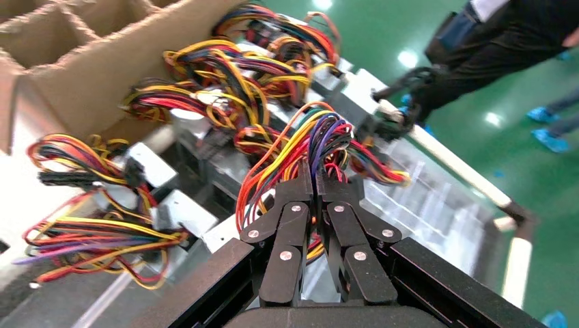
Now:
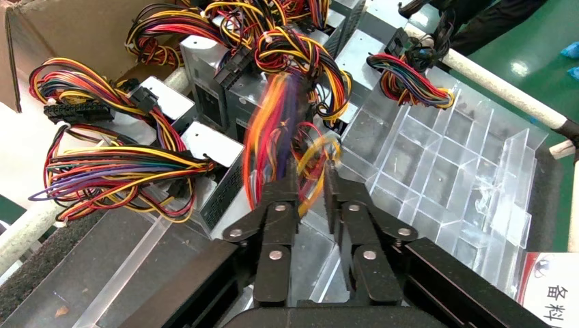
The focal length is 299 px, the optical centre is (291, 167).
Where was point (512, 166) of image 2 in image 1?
[461, 236]
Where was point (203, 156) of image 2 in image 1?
[179, 224]
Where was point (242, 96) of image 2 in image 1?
[221, 168]
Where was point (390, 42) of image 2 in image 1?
[359, 127]
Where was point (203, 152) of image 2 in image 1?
[179, 221]
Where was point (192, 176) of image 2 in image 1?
[165, 247]
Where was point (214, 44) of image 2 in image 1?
[200, 117]
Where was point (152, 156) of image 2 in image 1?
[132, 230]
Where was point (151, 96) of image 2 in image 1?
[139, 169]
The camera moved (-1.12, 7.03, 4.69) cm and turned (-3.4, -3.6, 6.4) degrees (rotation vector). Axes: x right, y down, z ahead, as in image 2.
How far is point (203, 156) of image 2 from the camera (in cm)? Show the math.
Match in image 1: (179, 224)
Lens distortion: small
With the camera's turn undone = (179, 224) rotated by (3.4, 3.6, -6.4) degrees = (207, 216)
Parallax in y = 216 − 156 = 60 px
Pixels from centre = 216 − 167 = 49 px
Depth = (focal length × move down − pixels from centre × move ahead) ÷ parallax = (299 × 7.03 − 49 × 4.69) ÷ 60 = (2101.97 − 229.81) ÷ 60 = 1872.16 ÷ 60 = 31.2 cm
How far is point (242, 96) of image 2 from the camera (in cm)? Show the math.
Match in image 1: (221, 168)
Lens distortion: small
With the camera's turn undone = (221, 168) rotated by (3.4, 3.6, -6.4) degrees = (240, 157)
Parallax in y = 157 − 96 = 61 px
Pixels from centre = 157 − 167 = -10 px
Depth = (focal length × move down − pixels from centre × move ahead) ÷ parallax = (299 × 7.03 − (-10) × 4.69) ÷ 61 = (2101.97 − (-46.9)) ÷ 61 = 2148.87 ÷ 61 = 35.2 cm
